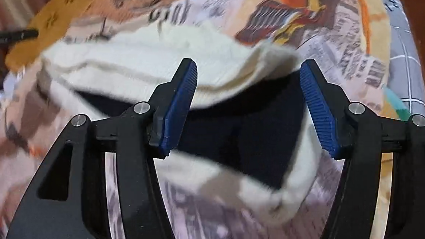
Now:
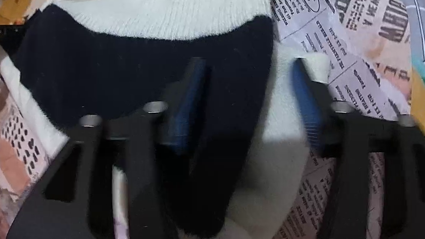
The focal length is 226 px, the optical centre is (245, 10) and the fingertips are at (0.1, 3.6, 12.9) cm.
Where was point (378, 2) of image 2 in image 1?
[366, 62]
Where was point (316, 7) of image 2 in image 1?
[327, 65]
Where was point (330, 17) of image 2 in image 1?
[335, 71]
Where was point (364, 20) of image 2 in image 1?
[357, 74]
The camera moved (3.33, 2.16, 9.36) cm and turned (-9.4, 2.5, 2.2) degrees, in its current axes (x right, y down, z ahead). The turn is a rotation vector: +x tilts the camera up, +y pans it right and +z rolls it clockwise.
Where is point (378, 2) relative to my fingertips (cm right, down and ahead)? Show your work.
In image 1: (366, 62)
Lens distortion: too large to triangulate
Estimated depth ≈ 13.4 cm
Right of the camera ≈ 9.0 cm
Down from the camera ≈ -0.5 cm
Offset = (right, down, depth) - fingertips = (9.0, -0.5, 13.4) - (0.1, 3.6, 12.9) = (8.9, -4.1, 0.5) cm
Between the fingers? no
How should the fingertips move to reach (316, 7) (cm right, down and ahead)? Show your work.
In image 1: (327, 65)
Lens distortion: too large to triangulate
Estimated depth ≈ 15.8 cm
Right of the camera = (x - centre x) · depth / focal length = (316 - 245) · 15.8 / 226 = 5.0 cm
Down from the camera = (y - centre y) · depth / focal length = (7 - 10) · 15.8 / 226 = -0.2 cm
Offset = (right, down, depth) - fingertips = (5.0, -0.2, 15.8) - (0.1, 3.6, 12.9) = (4.9, -3.8, 2.9) cm
Between the fingers? no
